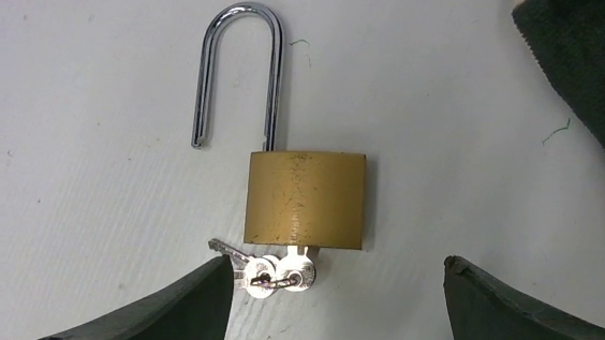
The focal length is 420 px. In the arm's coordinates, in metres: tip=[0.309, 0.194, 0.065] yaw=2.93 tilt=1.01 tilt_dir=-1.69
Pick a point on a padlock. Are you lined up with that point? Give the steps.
Padlock: at (306, 194)
Spot straight below the gripper: (355, 264)
Error right in the picture ~ -0.021 m
Error up in the picture ~ 0.031 m
Picture right, in the arm's axes = (cos(yaw), sin(yaw)) = (cos(2.93), sin(2.93)) = (-0.978, 0.210)
Picture up, in the arm's axes = (-sin(yaw), cos(yaw)) = (-0.210, -0.978)
Move = error right * picture right + error up * picture up = -0.021 * (-0.978, 0.210) + 0.031 * (-0.210, -0.978) = (0.014, -0.035) m
Goal = tip + move = (0.309, 0.194) + (0.014, -0.035) = (0.323, 0.159) m
Length of the move = sqrt(0.014**2 + (-0.035)**2) = 0.038 m
Lined up (within 0.02 m)? 0.038 >= 0.02, so no
